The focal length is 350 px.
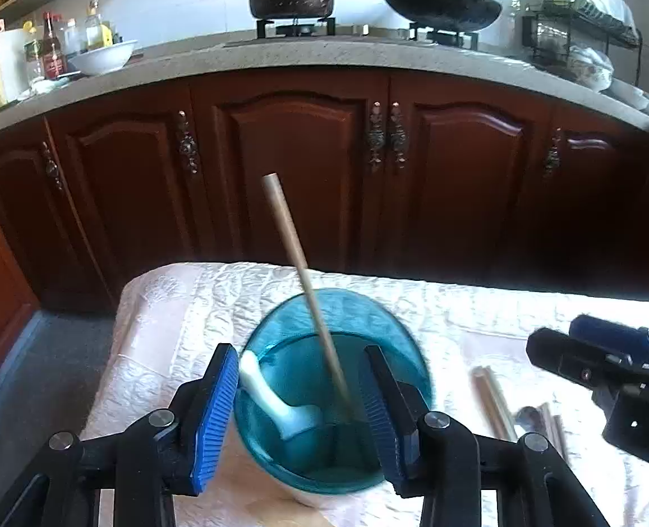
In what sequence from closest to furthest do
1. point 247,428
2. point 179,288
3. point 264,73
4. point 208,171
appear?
point 247,428, point 179,288, point 264,73, point 208,171

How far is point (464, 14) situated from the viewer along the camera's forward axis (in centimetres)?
61.5

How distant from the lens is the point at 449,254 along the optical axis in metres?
0.842

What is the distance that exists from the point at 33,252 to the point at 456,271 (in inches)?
50.51

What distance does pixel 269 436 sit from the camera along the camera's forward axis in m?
0.191

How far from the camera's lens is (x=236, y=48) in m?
0.534

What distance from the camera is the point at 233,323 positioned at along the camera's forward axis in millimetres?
342

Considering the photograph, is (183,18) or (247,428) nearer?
(247,428)

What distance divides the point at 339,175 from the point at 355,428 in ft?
1.975

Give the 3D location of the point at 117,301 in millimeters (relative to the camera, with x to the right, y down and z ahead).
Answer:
(-653, 119, 951)

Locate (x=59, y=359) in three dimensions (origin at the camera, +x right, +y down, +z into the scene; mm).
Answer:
(-885, 321, 876)

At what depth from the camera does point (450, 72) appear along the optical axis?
0.561 m

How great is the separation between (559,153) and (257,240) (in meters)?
0.779

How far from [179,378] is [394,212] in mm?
603

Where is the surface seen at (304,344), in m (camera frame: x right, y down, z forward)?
(-0.013, 0.055, 0.231)

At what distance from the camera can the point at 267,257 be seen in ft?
2.805

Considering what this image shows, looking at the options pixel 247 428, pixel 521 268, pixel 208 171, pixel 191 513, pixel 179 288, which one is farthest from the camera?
pixel 521 268

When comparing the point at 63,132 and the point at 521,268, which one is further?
the point at 521,268

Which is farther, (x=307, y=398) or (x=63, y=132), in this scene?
(x=63, y=132)

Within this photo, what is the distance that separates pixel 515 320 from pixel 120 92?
79.9cm

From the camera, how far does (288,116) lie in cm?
64.3

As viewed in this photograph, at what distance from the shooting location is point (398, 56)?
0.548 metres

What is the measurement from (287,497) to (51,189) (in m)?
0.918
